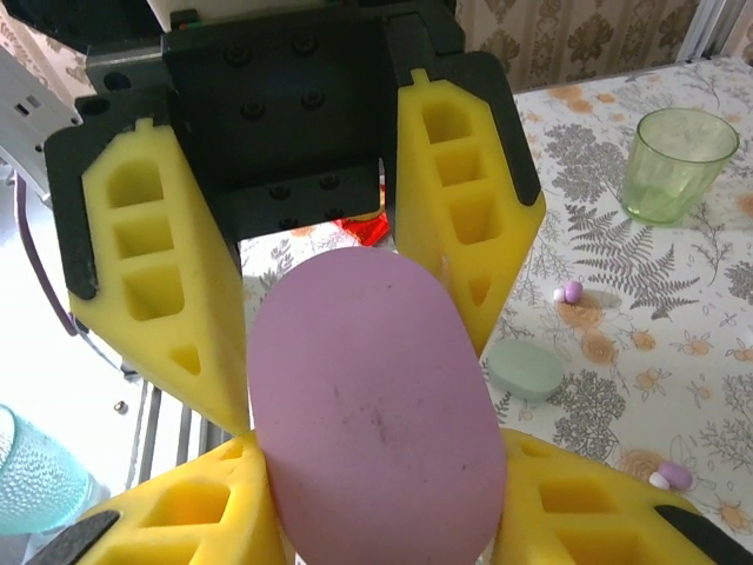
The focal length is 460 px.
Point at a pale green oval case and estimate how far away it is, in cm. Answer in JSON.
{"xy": [524, 369], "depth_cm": 36.5}
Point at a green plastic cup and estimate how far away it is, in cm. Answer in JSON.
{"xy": [682, 165], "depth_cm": 39.4}
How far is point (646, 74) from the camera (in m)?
0.636
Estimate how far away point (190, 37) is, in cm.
10.6
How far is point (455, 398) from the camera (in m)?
0.075
